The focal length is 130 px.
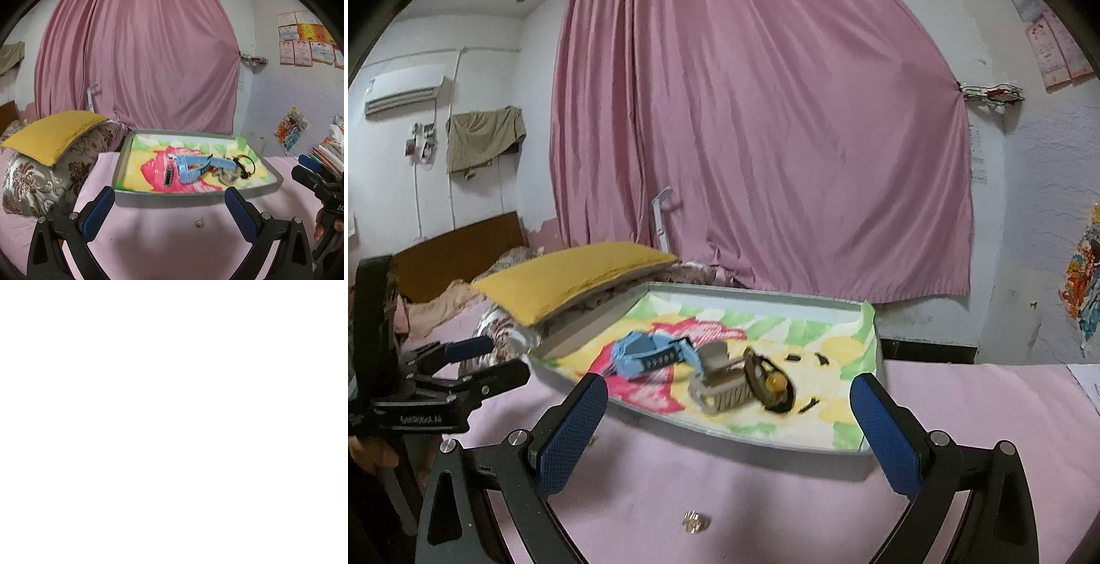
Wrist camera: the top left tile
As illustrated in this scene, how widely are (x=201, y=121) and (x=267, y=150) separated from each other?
759 millimetres

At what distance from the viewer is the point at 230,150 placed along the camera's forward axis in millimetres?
383

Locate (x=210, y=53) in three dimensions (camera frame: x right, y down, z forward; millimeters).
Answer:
(395, -940, 985)

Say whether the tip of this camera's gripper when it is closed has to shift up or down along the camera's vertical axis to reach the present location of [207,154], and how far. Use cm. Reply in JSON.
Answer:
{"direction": "up", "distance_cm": 2.5}

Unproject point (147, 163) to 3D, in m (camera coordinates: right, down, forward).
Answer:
(-0.048, 0.027, 0.282)

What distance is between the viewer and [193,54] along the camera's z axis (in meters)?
0.999

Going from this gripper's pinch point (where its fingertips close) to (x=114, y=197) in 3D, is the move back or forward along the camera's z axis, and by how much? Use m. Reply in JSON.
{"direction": "back", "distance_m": 0.029}

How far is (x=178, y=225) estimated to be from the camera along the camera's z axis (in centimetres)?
16.3

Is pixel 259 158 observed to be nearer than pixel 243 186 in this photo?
No

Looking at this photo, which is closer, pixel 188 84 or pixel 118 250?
pixel 118 250

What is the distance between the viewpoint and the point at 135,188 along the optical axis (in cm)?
20.4

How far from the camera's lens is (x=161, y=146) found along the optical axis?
358 millimetres

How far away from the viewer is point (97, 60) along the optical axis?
945 millimetres

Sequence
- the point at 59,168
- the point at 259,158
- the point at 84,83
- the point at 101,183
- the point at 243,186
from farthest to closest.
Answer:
the point at 84,83 > the point at 59,168 > the point at 259,158 > the point at 243,186 > the point at 101,183

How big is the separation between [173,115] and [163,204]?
1.205 m

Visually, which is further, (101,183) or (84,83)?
(84,83)

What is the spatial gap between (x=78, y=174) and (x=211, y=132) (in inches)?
51.62

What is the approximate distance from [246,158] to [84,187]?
40.6cm

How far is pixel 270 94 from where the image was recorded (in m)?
0.942

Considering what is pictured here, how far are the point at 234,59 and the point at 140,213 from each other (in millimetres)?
1530

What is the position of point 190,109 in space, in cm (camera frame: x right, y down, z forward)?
(20.4, -40.5, 128.2)

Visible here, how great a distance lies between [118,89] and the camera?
1.120m

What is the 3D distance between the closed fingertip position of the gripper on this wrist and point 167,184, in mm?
97

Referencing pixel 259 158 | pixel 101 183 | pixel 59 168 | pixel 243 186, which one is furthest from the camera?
pixel 59 168

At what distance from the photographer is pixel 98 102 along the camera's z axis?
3.765 ft

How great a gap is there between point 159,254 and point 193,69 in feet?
4.352

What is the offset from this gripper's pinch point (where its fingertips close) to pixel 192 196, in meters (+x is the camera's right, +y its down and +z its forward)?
(0.031, 0.029, 0.041)
